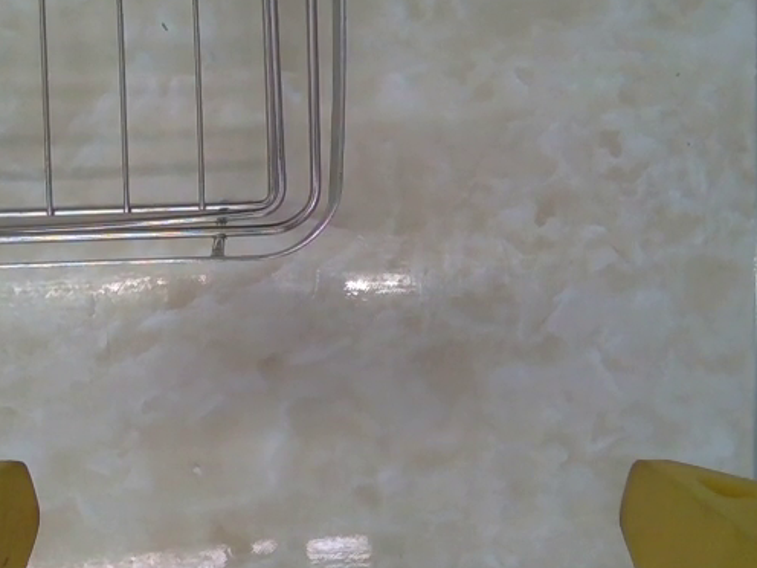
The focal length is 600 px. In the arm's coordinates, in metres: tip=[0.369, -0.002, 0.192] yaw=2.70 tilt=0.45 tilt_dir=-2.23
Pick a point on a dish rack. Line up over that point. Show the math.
Dish rack: at (90, 75)
Where the gripper would land: (283, 338)
Gap right in the image: about -0.083 m
Gap up in the image: about 0.115 m
Image right, in the arm's axes = (cos(yaw), sin(yaw)) = (cos(2.70), sin(2.70)) = (-0.904, 0.427)
Image up, in the arm's axes = (-sin(yaw), cos(yaw)) = (-0.427, -0.904)
Move = gap right * image right + gap up * image up = -0.083 * (-0.904, 0.427) + 0.115 * (-0.427, -0.904) = (0.026, -0.139) m
New position = tip + move = (0.369, -0.002) + (0.026, -0.139) = (0.395, -0.141) m
Distance to move = sqrt(0.026^2 + (-0.139)^2) = 0.141 m
Lined up before moving (within 0.02 m)? 0.141 >= 0.02, so no
